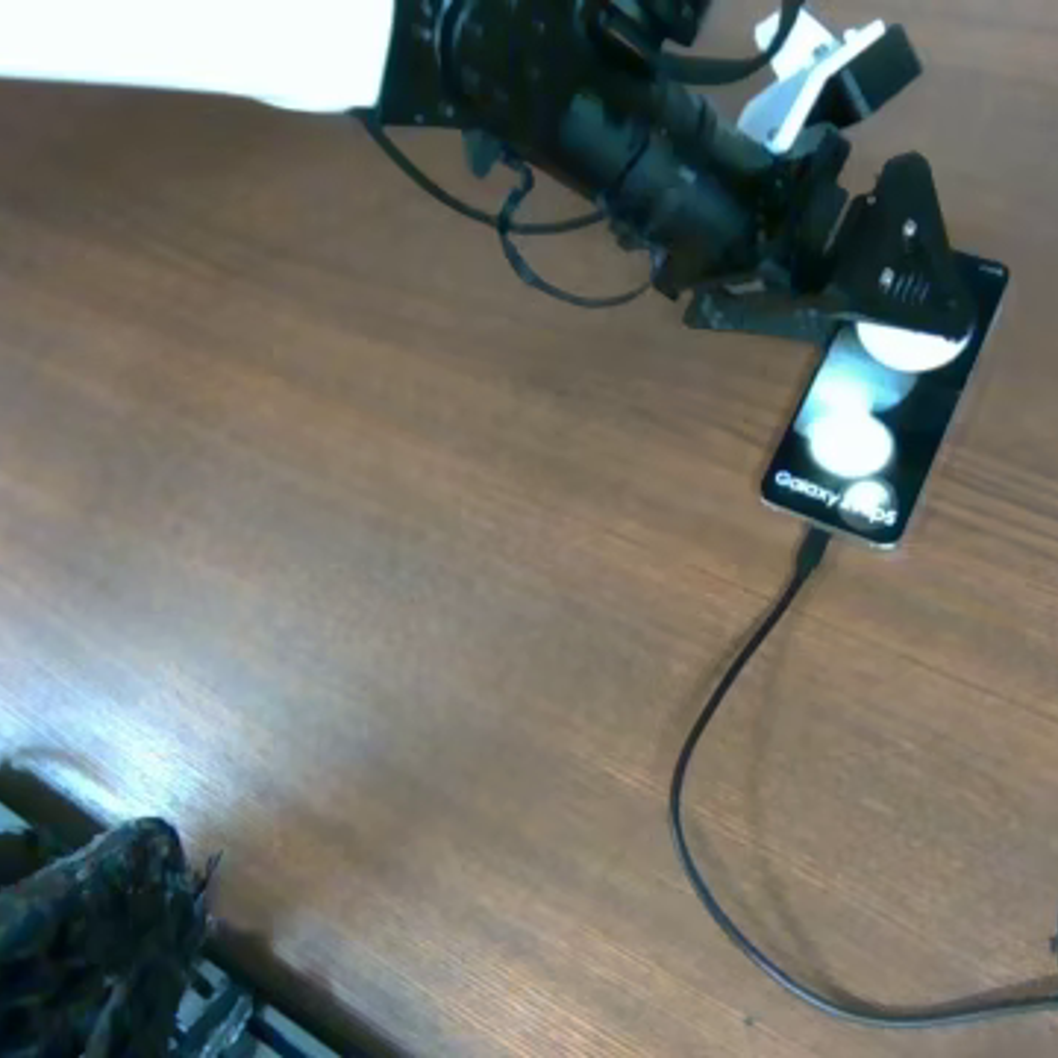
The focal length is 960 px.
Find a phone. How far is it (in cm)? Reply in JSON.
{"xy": [856, 456], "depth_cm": 46.2}
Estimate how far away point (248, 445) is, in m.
0.56
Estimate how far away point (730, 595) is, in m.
0.45
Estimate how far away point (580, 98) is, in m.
0.33
